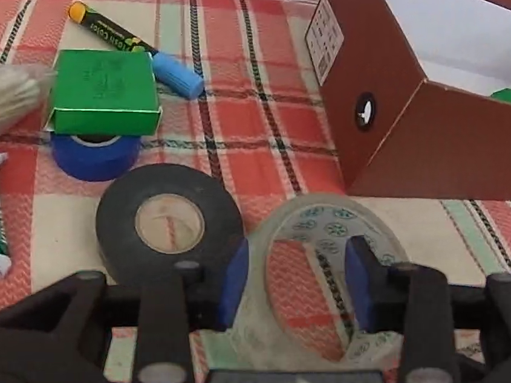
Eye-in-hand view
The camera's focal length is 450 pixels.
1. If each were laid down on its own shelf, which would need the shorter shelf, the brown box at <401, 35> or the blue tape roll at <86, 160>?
The blue tape roll
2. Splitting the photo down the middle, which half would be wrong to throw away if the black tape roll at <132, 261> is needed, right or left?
Left
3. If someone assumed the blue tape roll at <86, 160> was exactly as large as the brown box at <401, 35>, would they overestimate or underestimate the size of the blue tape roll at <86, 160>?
Overestimate
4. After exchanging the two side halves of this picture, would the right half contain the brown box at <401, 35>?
No
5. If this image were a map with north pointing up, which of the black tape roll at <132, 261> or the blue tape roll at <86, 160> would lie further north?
The blue tape roll
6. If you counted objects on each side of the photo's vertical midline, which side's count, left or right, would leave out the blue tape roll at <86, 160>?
Right
